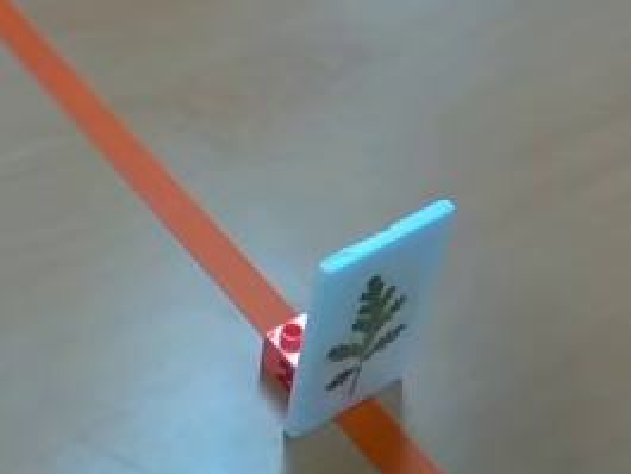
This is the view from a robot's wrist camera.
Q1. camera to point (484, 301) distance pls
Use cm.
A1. 39.9

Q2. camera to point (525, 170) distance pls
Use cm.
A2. 45.6

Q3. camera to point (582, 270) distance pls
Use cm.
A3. 41.7

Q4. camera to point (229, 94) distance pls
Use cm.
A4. 47.0

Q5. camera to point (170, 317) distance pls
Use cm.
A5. 37.3

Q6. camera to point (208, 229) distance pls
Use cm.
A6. 40.8

